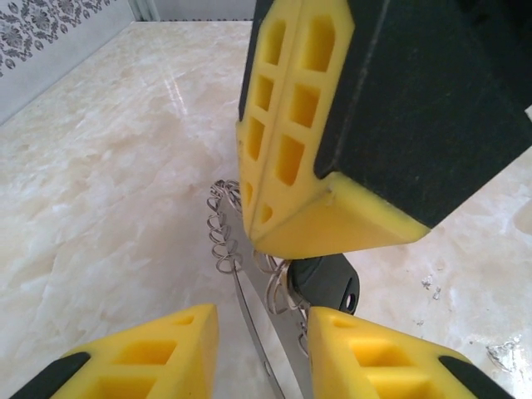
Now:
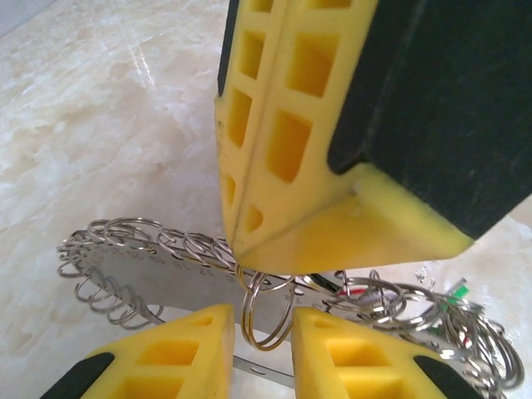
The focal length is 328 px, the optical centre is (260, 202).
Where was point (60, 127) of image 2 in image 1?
[107, 155]
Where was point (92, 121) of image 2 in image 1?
[134, 149]
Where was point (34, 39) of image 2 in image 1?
[85, 79]
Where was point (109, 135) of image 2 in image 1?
[148, 161]
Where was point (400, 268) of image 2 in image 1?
[407, 275]
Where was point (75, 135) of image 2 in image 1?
[119, 161]
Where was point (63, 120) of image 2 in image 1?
[110, 148]
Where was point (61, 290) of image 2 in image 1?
[109, 294]
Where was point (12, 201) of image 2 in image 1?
[69, 219]
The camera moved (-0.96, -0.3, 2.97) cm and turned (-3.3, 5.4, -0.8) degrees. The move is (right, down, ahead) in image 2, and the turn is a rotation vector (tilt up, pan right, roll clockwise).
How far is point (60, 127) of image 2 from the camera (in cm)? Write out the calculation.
Match in image 1: (107, 155)
Lens distortion: small
Without the rotation = (107, 155) rotated by (3.3, -5.4, 0.8) degrees = (66, 130)
Disparity in x = 66 - 60 = 6 px, too small to triangulate
Depth ≈ 32.6 cm
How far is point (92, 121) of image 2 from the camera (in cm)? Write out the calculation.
Match in image 1: (134, 149)
Lens distortion: small
Without the rotation = (134, 149) rotated by (3.3, -5.4, 0.8) degrees = (96, 125)
Disparity in x = 96 - 92 = 4 px, too small to triangulate
Depth ≈ 32.8 cm
